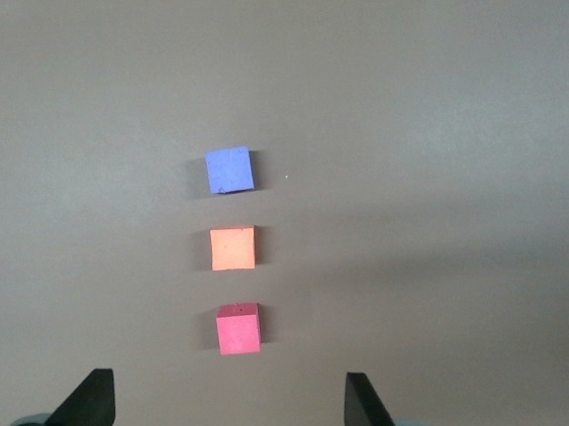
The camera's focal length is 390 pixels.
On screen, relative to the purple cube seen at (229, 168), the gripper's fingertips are lower.
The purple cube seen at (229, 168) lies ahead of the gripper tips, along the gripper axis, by 40 centimetres.
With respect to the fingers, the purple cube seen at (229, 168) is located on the left.
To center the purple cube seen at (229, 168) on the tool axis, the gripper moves 3 centimetres to the left and 14 centimetres up.
